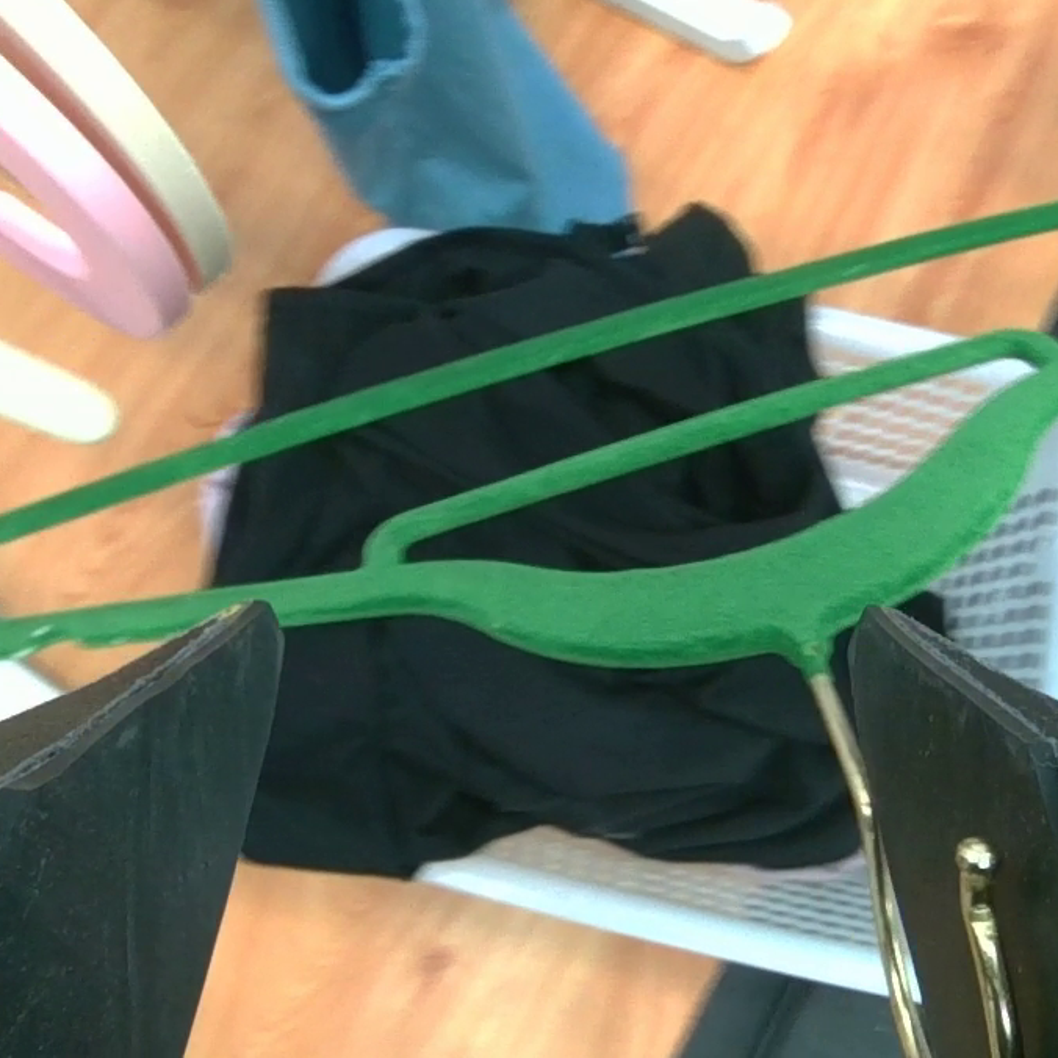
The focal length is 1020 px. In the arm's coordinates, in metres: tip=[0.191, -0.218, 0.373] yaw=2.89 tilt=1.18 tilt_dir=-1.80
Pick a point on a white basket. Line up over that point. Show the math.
White basket: pixel (786, 922)
Going straight down, the gripper lands at: (603, 748)
Error right in the picture ≈ 0.070 m
Error up in the picture ≈ -0.065 m
Picture right, in the arm's axes = (cos(yaw), sin(yaw)) = (cos(2.89), sin(2.89)) = (-0.969, 0.249)
Picture up, in the arm's axes = (-sin(yaw), cos(yaw)) = (-0.249, -0.969)
Move = error right * picture right + error up * picture up = 0.070 * (-0.969, 0.249) + (-0.065) * (-0.249, -0.969) = (-0.052, 0.080) m
New position = tip + move = (0.191, -0.218) + (-0.052, 0.080) = (0.139, -0.138) m
Distance to move = sqrt((-0.052)^2 + 0.080^2) = 0.095 m
Lined up already (within 0.02 m)? 0.095 >= 0.02, so no
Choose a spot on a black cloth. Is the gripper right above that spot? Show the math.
Black cloth: pixel (453, 742)
Going straight down, the gripper lands at: (603, 748)
Error right in the picture ≈ -0.056 m
Error up in the picture ≈ 0.002 m
Picture right, in the arm's axes = (cos(yaw), sin(yaw)) = (cos(2.89), sin(2.89)) = (-0.969, 0.249)
Picture up, in the arm's axes = (-sin(yaw), cos(yaw)) = (-0.249, -0.969)
Move = error right * picture right + error up * picture up = -0.056 * (-0.969, 0.249) + 0.002 * (-0.249, -0.969) = (0.054, -0.016) m
New position = tip + move = (0.191, -0.218) + (0.054, -0.016) = (0.245, -0.234) m
Distance to move = sqrt(0.054^2 + (-0.016)^2) = 0.056 m
Lined up (within 0.02 m)? 0.056 >= 0.02, so no
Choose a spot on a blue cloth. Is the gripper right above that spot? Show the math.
Blue cloth: pixel (467, 140)
Going straight down, the gripper lands at: (603, 748)
Error right in the picture ≈ -0.064 m
Error up in the picture ≈ 0.277 m
Picture right, in the arm's axes = (cos(yaw), sin(yaw)) = (cos(2.89), sin(2.89)) = (-0.969, 0.249)
Picture up, in the arm's axes = (-sin(yaw), cos(yaw)) = (-0.249, -0.969)
Move = error right * picture right + error up * picture up = -0.064 * (-0.969, 0.249) + 0.277 * (-0.249, -0.969) = (-0.007, -0.284) m
New position = tip + move = (0.191, -0.218) + (-0.007, -0.284) = (0.184, -0.502) m
Distance to move = sqrt((-0.007)^2 + (-0.284)^2) = 0.284 m
Lined up (within 0.02 m)? 0.284 >= 0.02, so no
